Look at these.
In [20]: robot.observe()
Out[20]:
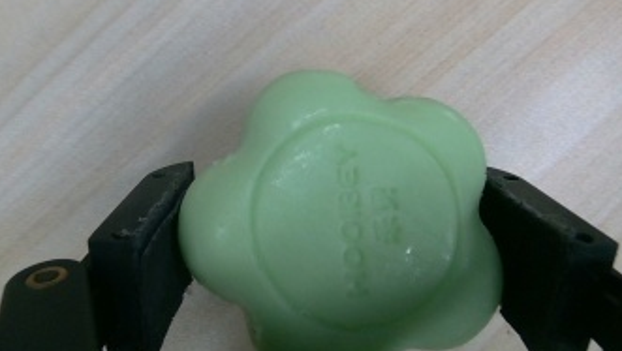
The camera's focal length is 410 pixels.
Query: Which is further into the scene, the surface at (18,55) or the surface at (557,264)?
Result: the surface at (18,55)
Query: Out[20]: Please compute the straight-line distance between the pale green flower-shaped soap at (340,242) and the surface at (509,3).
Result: 96 mm
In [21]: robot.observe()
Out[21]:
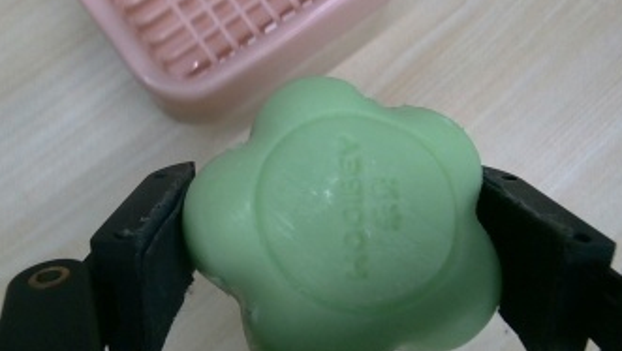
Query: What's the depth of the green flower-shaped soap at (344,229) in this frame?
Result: 72 mm
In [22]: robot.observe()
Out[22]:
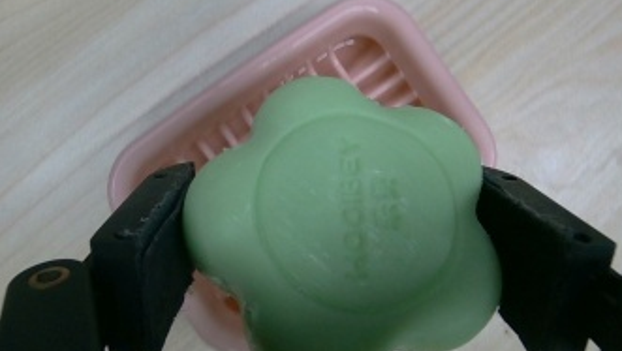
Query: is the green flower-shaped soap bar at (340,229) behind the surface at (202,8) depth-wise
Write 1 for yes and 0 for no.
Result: 0
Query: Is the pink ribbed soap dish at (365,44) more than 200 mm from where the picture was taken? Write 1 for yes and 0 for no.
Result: 0
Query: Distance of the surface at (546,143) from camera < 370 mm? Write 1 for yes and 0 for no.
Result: 1
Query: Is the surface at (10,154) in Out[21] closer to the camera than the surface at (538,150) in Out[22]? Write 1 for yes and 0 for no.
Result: 1
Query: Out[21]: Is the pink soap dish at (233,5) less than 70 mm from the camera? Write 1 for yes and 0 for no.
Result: 0
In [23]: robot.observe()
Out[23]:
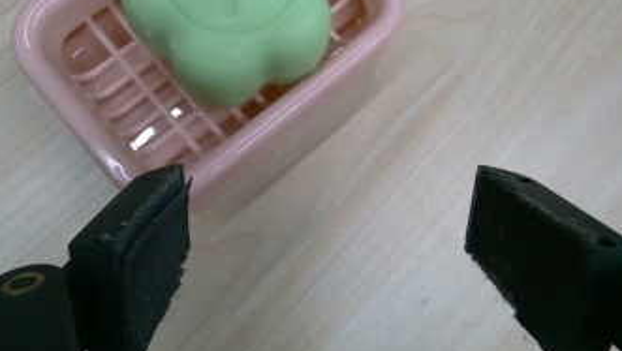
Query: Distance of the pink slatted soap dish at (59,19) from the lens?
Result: 132 mm
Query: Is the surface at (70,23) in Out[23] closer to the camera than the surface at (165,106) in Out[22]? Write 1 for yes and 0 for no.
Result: 1
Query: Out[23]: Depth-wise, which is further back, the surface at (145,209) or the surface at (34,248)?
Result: the surface at (34,248)
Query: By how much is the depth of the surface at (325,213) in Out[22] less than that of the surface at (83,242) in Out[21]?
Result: 86 mm
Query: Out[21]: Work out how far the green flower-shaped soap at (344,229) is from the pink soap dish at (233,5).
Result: 119 mm
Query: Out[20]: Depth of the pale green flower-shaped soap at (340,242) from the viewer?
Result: 72 mm
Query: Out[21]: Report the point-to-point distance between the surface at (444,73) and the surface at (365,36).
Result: 39 mm
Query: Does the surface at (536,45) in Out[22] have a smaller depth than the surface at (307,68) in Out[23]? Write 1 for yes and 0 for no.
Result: 0
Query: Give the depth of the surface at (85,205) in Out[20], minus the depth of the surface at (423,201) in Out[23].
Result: -60 mm
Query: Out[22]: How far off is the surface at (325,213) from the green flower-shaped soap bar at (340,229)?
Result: 4 mm
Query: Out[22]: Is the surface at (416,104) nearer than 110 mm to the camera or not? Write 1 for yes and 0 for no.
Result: 0
